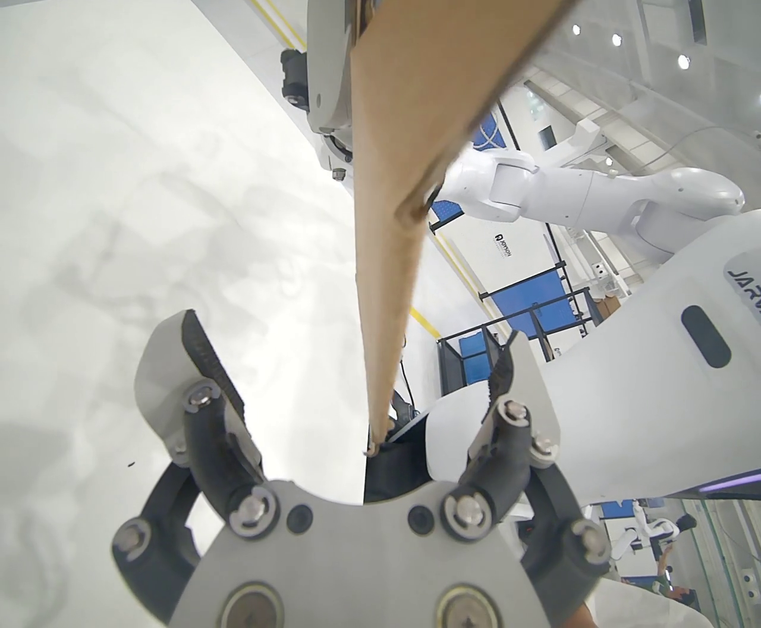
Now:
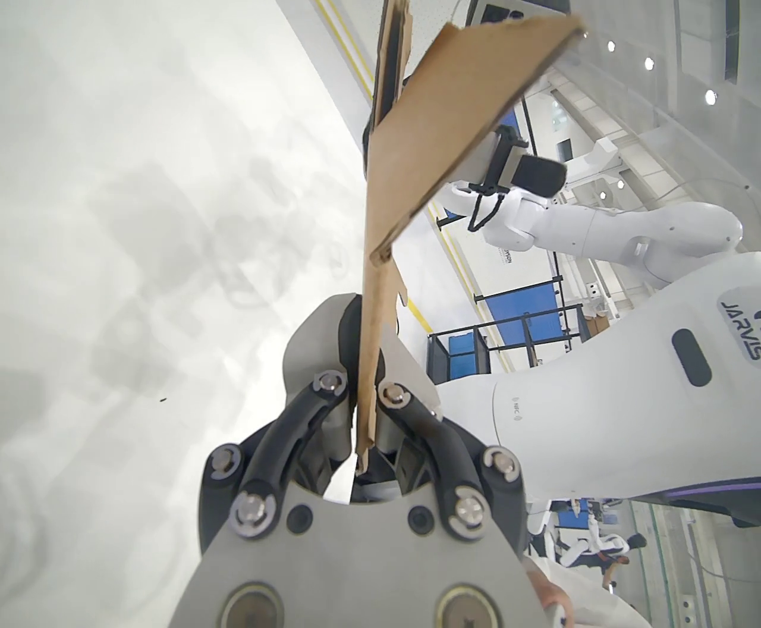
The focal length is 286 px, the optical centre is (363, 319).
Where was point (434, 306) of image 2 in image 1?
[439, 310]
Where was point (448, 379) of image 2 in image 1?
[464, 383]
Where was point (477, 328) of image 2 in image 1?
[486, 326]
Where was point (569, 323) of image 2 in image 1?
[581, 307]
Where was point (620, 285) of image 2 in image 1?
[626, 260]
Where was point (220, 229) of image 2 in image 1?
[181, 272]
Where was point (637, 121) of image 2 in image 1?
[614, 97]
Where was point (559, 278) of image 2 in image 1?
[562, 264]
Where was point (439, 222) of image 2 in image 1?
[432, 227]
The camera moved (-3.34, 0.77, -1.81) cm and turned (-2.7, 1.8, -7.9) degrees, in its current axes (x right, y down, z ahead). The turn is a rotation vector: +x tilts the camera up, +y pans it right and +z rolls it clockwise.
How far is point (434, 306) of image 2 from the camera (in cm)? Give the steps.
In image 1: (439, 310)
Lens distortion: small
With the camera's turn undone = (439, 310) rotated by (2.7, -1.8, 7.9) degrees = (431, 307)
Shift in x = 431 − 434 = -3 px, too small to triangulate
Depth ≈ 269.9 cm
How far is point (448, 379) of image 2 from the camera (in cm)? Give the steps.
In image 1: (464, 383)
Lens distortion: small
With the camera's turn undone = (464, 383) rotated by (2.7, -1.8, 7.9) degrees = (444, 381)
Shift in x = 444 − 448 = -4 px, too small to triangulate
Depth ≈ 233.5 cm
